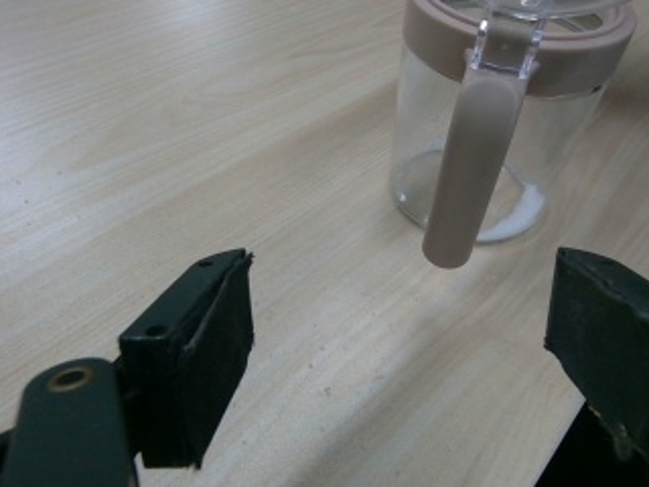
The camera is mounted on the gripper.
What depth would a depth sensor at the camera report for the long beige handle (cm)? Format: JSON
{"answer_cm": 12.0}
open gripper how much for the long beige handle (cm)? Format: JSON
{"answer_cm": 1.7}
